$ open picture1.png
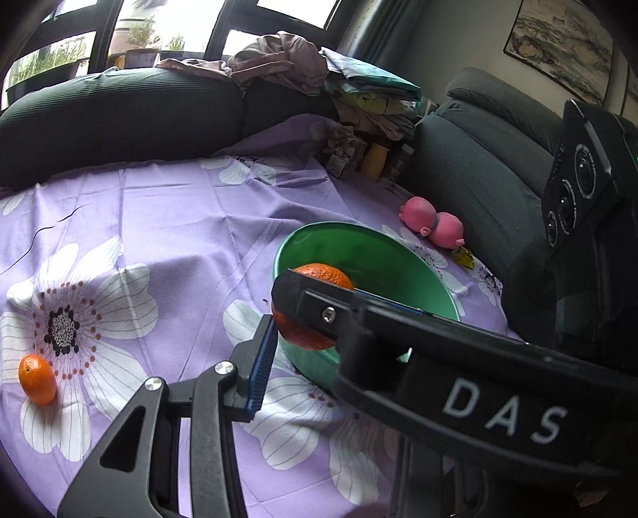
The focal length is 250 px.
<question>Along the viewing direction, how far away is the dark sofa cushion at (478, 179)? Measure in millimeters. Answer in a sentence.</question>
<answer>I'd say 607 mm.</answer>
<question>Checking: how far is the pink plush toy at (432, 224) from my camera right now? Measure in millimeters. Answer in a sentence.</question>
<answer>It's roughly 543 mm from the lens.</answer>
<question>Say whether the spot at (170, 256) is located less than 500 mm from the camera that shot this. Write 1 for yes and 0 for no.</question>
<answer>1</answer>
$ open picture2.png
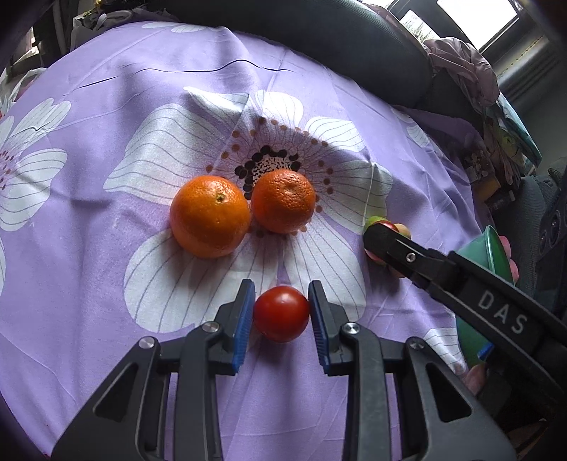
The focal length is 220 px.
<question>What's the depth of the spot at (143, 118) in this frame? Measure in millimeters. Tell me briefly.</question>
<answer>Depth: 117 mm.</answer>
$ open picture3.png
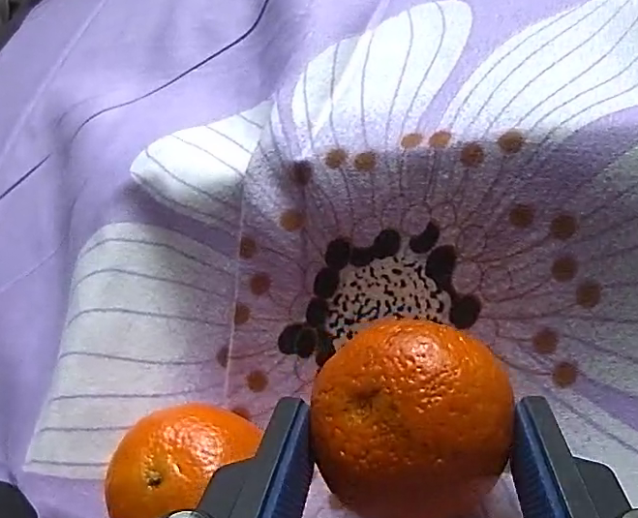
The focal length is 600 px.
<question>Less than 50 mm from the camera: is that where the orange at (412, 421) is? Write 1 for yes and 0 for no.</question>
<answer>0</answer>
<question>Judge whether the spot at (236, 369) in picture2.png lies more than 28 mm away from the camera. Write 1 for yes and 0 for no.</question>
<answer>1</answer>
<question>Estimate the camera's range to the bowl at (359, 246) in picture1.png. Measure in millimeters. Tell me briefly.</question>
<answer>312 mm or so.</answer>
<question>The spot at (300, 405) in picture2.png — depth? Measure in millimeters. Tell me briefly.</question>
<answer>Roughly 102 mm from the viewpoint.</answer>
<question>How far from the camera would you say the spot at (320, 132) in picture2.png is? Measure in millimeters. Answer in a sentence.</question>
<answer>I'd estimate 178 mm.</answer>
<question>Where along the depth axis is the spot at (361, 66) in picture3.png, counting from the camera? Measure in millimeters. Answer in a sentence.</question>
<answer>It's about 188 mm away.</answer>
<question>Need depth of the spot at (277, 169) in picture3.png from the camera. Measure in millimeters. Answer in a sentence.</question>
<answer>It's roughly 163 mm from the lens.</answer>
